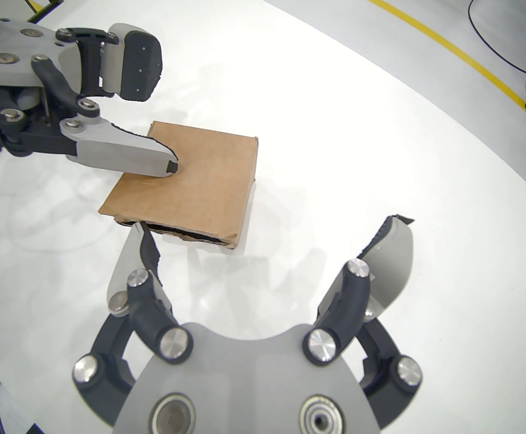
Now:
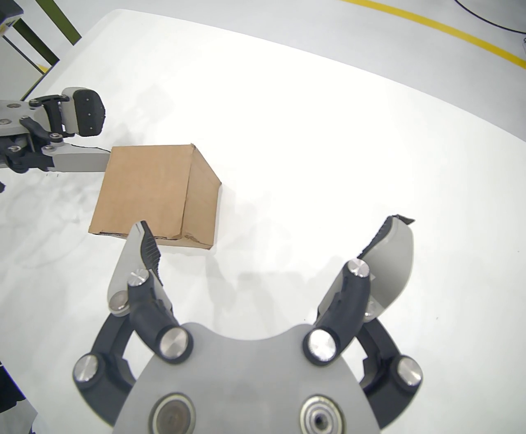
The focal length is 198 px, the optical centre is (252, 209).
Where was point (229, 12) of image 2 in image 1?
out of view
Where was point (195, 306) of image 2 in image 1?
[216, 309]
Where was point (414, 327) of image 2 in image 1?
[420, 347]
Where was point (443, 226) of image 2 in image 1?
[458, 258]
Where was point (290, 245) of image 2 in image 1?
[321, 257]
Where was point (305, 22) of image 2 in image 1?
[328, 13]
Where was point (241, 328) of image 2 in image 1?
[262, 336]
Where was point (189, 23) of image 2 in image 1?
out of view
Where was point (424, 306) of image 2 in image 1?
[432, 329]
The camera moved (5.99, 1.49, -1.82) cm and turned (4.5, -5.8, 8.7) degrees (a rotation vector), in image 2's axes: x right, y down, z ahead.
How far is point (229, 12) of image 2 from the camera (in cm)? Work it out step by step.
Match in image 1: out of view, so can't triangulate
Depth ≈ 130.2 cm
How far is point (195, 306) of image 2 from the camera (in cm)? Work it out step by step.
Match in image 1: (216, 309)
Lens distortion: small
Without the rotation = (216, 309) rotated by (-4.5, 5.8, -8.7) degrees = (252, 331)
Disparity in x = 252 − 195 = 57 px
Pixels from centre = 252 − 252 = 0 px
Depth = (focal length × move right − pixels from centre × move ahead) / disparity = (198 × 5.99 − 0 × (-1.82)) / 57 = (1186.02 − 0) / 57 = 1186.02 / 57 = 20.8 cm
